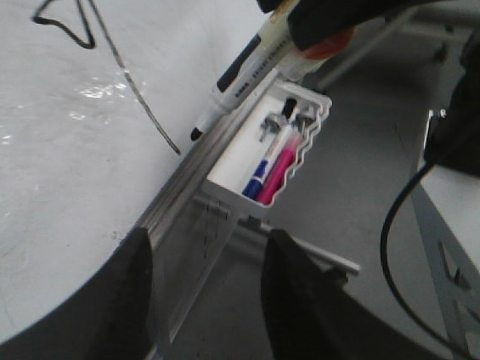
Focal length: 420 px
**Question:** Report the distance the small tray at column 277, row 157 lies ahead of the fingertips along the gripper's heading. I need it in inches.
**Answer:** 14.3 inches

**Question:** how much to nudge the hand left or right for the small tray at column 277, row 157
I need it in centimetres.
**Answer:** 8.8 centimetres to the right

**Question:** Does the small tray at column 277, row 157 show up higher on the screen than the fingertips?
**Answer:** yes

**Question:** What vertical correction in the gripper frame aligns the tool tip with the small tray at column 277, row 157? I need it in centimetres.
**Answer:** 12.4 centimetres down

